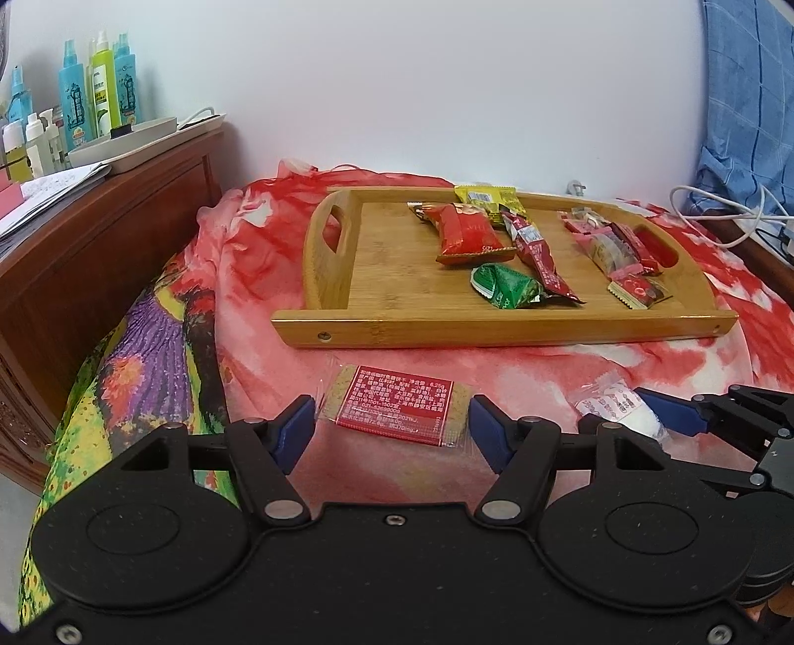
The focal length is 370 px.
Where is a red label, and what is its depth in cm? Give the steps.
Pixel: (387, 404)
Edges: (345, 395), (446, 414)
Size in pixels = √((446 - 345)² + (414 - 395)²) = 103 px
Physical size ≈ 4.6 cm
Depth = focal length × physical size / size in pixels = 370 × 4.6 / 103 = 16.5 cm
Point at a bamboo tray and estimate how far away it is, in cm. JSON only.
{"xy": [381, 290], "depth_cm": 27.1}
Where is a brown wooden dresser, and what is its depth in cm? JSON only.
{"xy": [92, 263], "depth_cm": 25.6}
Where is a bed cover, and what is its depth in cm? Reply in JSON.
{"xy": [197, 352], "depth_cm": 21.7}
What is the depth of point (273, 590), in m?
0.040
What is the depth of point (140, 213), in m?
0.330
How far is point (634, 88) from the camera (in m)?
0.496
